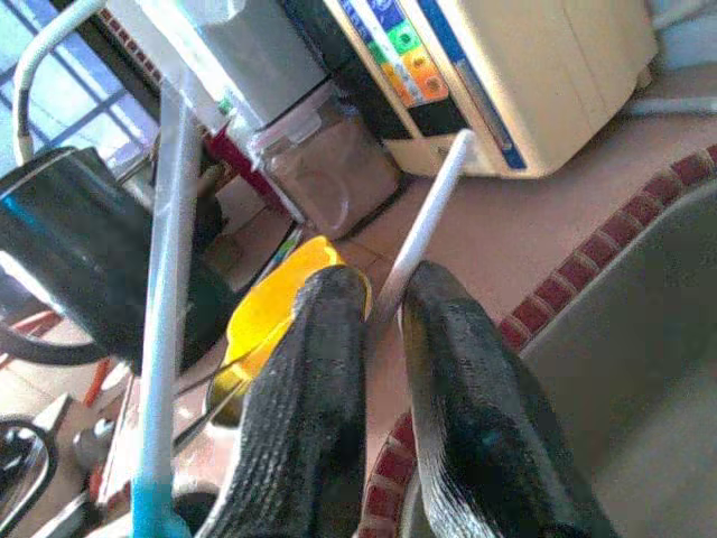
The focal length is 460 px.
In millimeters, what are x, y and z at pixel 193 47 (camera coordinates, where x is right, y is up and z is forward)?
(-164, 219, 454)

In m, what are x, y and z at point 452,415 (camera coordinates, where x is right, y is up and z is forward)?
(0.013, -0.021, 0.061)

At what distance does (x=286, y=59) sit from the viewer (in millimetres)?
458

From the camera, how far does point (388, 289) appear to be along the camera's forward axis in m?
0.095

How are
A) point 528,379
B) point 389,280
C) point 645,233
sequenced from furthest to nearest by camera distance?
point 645,233 > point 389,280 > point 528,379

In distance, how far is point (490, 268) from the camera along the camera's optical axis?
0.313 metres

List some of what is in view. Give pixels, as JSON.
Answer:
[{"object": "blue-banded brush", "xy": [165, 280]}]

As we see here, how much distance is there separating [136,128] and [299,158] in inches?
24.11

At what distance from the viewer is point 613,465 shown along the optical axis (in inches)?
11.69

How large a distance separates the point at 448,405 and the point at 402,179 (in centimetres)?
45.8

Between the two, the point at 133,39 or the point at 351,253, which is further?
the point at 133,39

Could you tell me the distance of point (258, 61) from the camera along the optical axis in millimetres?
451

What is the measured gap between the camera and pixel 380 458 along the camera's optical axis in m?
0.249

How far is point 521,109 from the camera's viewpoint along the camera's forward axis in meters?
0.288

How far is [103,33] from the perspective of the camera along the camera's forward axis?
2.544ft

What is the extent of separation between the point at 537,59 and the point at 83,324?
0.505 metres

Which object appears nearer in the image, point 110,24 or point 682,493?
point 682,493

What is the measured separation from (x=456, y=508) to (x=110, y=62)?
37.38 inches
